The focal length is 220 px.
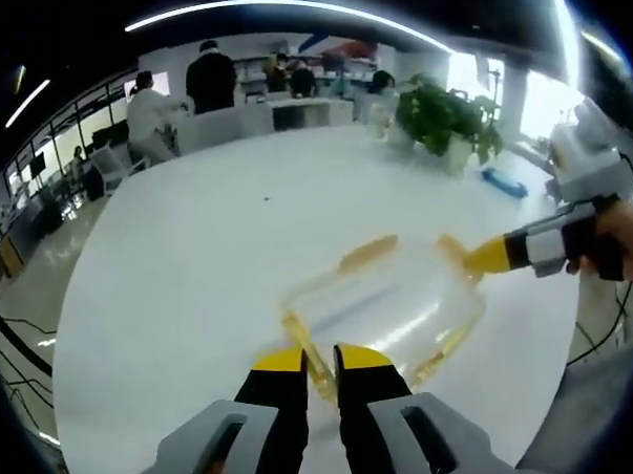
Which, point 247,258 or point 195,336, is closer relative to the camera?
point 195,336

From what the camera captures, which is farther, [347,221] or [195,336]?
[347,221]

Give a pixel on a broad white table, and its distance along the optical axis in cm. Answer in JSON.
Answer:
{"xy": [186, 282], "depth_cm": 26.4}

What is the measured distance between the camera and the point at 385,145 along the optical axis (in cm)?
76.7

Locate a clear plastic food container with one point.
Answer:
[380,309]

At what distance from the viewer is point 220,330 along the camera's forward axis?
0.213 m

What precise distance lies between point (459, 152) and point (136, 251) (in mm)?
822

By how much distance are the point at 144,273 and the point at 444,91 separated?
2.795ft

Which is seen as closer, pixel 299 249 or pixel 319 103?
pixel 299 249

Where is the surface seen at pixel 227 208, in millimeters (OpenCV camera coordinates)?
(-175, -57, 411)

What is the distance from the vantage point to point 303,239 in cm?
33.2

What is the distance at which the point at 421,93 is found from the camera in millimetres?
493

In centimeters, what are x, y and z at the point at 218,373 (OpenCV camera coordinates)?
(-9.7, 13.4, 17.4)

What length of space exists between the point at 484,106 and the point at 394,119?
351 mm

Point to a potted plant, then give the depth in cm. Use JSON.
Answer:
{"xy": [447, 121], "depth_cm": 47.5}

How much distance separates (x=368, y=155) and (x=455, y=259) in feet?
1.748

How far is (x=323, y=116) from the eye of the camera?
9.647ft

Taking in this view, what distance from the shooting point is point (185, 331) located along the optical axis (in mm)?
207

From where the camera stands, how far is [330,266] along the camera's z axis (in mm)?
287

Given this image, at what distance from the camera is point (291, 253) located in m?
0.310

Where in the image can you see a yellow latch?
[316, 365]
